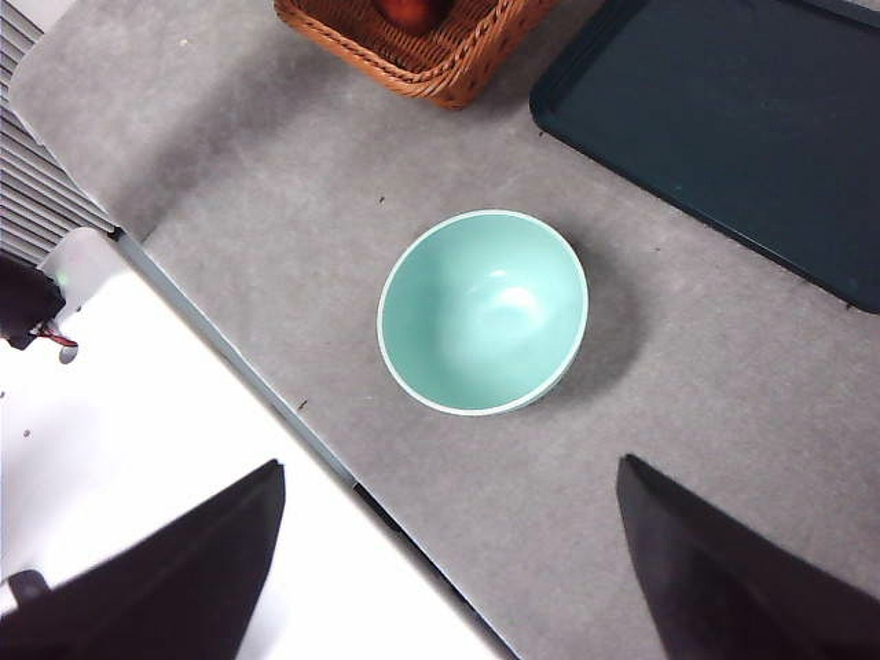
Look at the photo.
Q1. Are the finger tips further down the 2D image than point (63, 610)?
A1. nope

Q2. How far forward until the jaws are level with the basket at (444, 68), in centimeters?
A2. about 31.9 cm

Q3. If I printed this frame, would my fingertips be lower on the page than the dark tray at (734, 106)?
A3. yep

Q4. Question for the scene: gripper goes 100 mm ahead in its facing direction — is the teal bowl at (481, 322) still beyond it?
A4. yep

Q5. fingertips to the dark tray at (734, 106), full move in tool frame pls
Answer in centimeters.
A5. right: 17.6 cm, then up: 6.0 cm, then forward: 30.5 cm

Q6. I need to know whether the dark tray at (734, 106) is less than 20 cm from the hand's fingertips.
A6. nope

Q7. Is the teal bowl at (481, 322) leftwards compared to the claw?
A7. nope

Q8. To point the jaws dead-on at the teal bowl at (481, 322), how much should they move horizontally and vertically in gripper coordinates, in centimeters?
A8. right: 1.9 cm, then down: 6.6 cm

